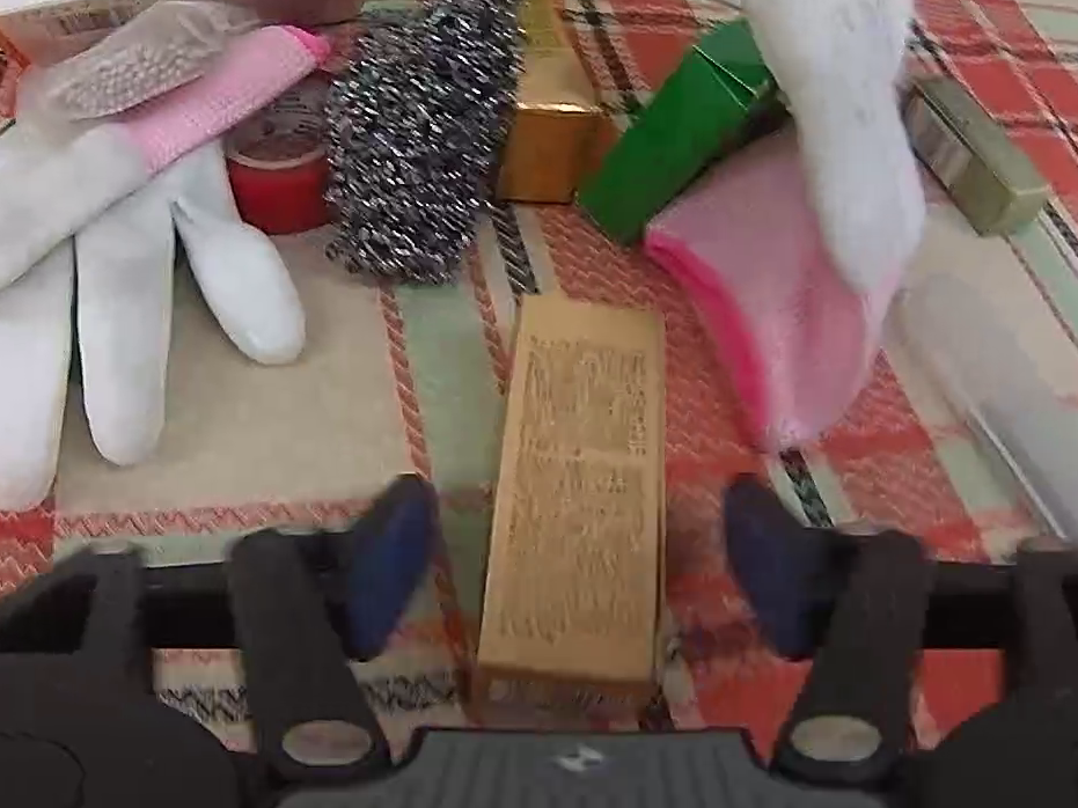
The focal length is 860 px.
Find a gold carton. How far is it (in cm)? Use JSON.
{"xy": [577, 494], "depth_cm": 14.2}
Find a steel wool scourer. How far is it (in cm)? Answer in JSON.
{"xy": [424, 123], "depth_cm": 18.6}
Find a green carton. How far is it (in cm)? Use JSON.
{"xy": [683, 137], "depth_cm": 20.2}
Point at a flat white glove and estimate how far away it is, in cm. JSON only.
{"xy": [59, 287], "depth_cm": 15.8}
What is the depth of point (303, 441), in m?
0.175
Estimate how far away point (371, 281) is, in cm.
20.6
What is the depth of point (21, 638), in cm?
7.4
